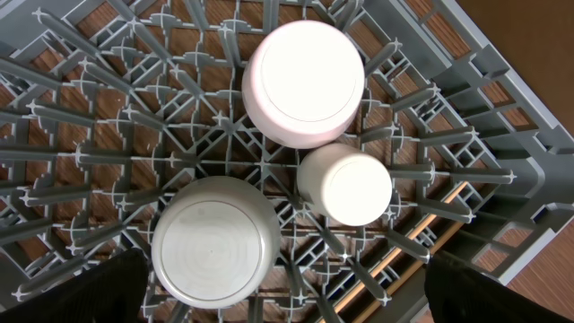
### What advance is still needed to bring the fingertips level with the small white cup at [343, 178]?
About 12.4 centimetres

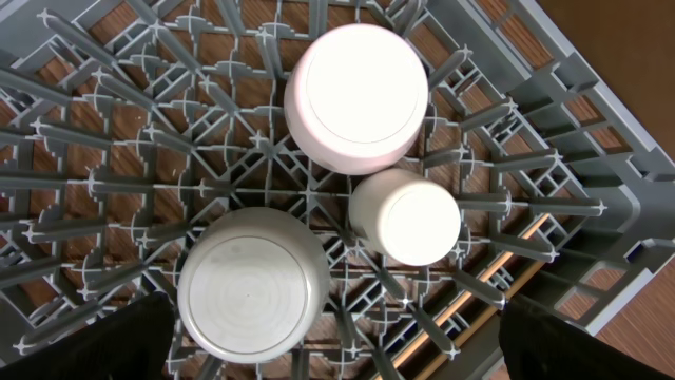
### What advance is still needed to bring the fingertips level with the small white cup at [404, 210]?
About 12.4 centimetres

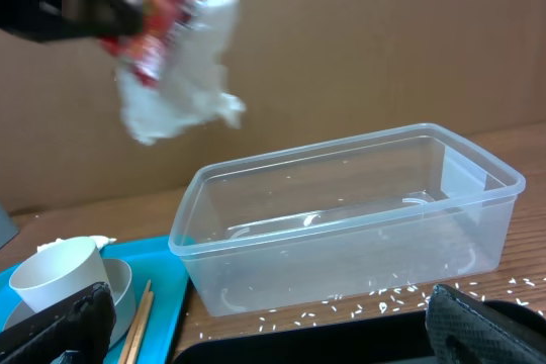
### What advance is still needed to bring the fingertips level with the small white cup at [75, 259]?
About 19.4 centimetres

